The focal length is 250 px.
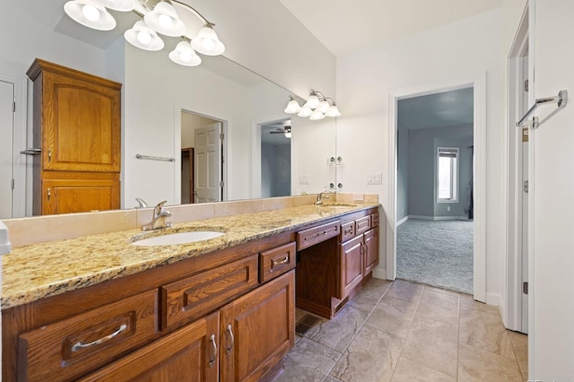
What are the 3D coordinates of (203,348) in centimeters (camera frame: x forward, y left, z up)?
(86, 29, -54)

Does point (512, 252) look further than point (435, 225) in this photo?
No

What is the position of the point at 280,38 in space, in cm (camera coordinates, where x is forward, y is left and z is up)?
(218, 6, 131)

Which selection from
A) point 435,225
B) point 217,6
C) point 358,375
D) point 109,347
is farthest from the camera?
point 435,225

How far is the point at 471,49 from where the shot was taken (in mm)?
2269

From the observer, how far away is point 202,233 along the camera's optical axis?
1.31m

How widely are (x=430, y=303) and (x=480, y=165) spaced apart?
4.14 feet

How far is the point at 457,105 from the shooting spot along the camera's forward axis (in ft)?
15.7

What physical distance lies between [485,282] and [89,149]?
9.58 feet

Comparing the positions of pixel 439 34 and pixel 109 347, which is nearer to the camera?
pixel 109 347

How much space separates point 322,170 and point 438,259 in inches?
78.3

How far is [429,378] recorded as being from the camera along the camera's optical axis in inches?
51.2

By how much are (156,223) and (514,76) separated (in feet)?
8.29

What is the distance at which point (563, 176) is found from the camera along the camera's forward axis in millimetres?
829

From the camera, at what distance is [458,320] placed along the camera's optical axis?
1863 mm

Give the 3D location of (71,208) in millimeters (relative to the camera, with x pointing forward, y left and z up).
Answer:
(1056, 896, -72)

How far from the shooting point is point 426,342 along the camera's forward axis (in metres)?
1.60

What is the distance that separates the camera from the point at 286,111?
7.67ft

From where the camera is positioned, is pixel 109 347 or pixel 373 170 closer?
pixel 109 347

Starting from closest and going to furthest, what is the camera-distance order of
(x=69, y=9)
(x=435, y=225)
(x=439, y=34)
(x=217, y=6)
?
(x=69, y=9), (x=217, y=6), (x=439, y=34), (x=435, y=225)

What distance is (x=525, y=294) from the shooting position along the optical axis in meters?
1.69

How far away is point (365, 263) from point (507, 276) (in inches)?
39.3

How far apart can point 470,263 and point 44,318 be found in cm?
383
